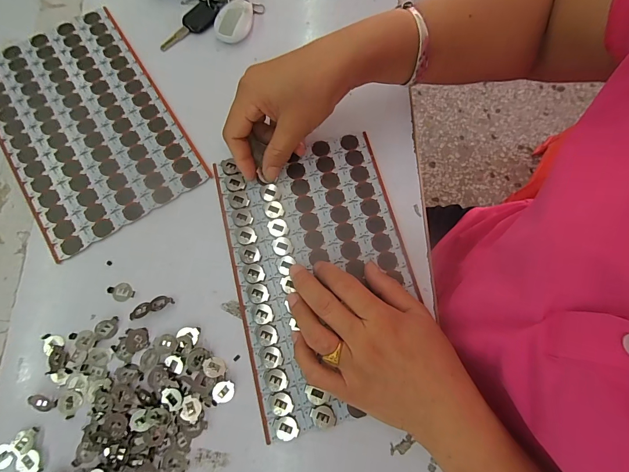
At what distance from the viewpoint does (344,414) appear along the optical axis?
273mm

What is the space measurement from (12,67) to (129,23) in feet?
0.42

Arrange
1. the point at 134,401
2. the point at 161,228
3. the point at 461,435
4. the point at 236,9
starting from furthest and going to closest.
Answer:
the point at 236,9 > the point at 161,228 > the point at 134,401 > the point at 461,435

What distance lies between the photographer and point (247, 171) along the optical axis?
314mm

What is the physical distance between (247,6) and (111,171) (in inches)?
9.13

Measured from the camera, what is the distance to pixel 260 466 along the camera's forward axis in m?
0.26

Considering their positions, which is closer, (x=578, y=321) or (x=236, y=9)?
(x=578, y=321)

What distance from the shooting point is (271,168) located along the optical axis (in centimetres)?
31.3

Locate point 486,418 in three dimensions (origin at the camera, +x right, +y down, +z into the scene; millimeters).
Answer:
(120, 127, 235)

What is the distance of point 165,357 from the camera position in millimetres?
278

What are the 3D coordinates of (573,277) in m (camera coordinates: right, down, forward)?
(0.147, 0.024, 0.192)

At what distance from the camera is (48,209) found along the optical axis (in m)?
0.32

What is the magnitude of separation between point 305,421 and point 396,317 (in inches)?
4.37

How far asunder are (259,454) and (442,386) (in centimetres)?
15.1

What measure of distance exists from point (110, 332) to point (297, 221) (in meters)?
0.19

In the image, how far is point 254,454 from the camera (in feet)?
0.87

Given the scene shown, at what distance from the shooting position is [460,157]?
1204mm

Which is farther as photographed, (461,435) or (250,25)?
(250,25)

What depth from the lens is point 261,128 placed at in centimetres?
31.7

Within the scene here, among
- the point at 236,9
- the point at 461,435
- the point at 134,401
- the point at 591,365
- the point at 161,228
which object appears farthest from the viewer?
the point at 236,9

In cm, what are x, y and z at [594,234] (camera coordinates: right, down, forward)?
(15.6, -0.1, 18.8)

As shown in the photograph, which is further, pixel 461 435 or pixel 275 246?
pixel 275 246

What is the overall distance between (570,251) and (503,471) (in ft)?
0.50
